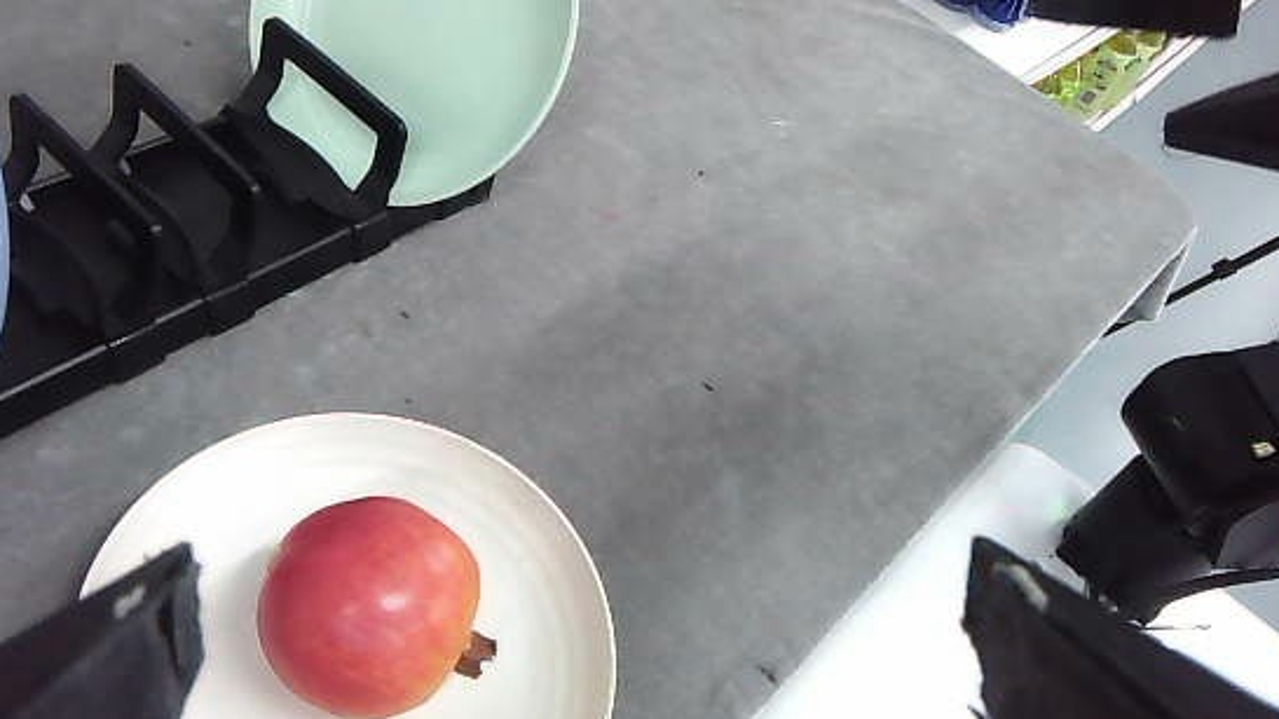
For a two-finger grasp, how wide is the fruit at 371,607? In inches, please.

3.1 inches.

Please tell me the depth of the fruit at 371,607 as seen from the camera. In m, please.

0.377 metres.

